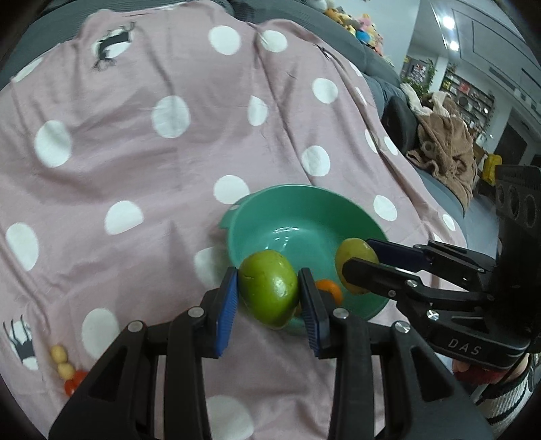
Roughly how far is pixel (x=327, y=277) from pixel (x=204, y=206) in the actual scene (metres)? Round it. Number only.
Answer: 0.23
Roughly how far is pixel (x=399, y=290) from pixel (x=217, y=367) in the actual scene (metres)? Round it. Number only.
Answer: 0.19
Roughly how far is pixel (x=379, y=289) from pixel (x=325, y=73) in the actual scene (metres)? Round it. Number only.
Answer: 0.52
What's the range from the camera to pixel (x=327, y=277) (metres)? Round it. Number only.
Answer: 0.28
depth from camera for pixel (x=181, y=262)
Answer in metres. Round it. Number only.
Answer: 0.24
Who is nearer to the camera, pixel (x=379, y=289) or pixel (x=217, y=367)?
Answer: pixel (x=379, y=289)
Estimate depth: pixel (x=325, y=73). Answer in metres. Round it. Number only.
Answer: 0.41
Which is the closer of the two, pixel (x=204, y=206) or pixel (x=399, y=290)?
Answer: pixel (x=399, y=290)
